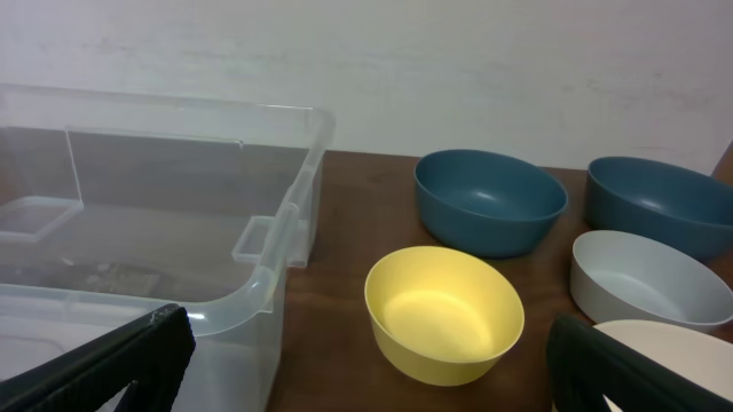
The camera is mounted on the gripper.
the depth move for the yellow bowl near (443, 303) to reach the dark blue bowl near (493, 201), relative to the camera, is farther
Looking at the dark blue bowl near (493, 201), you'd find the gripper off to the left in this shot.
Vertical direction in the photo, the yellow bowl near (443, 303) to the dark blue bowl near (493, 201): up.
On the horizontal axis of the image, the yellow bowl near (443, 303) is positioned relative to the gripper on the right.
